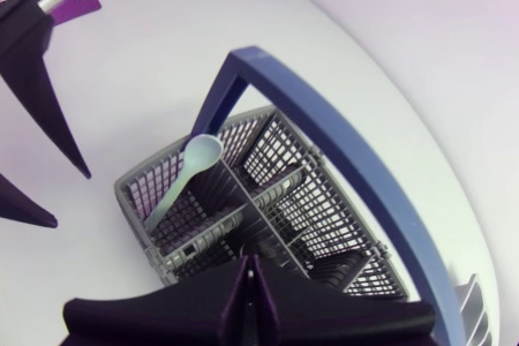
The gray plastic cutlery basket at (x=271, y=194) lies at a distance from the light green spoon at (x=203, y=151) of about 7cm.
